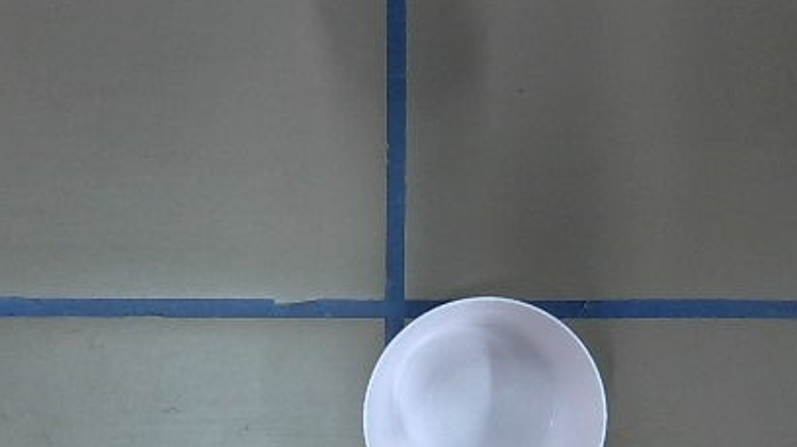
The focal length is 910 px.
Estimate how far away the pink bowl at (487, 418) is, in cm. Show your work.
Actual span ≈ 12.1 cm
Opposite edges: (366, 442), (604, 394)
Span in the image = sqrt((604 - 366)^2 + (442 - 394)^2) = 243 px
Depth = focal length * actual span / span in the image = 910 * 12.1 / 243 = 45.3 cm
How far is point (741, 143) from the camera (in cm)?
47.3
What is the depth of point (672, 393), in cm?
48.6
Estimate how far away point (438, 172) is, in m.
0.473
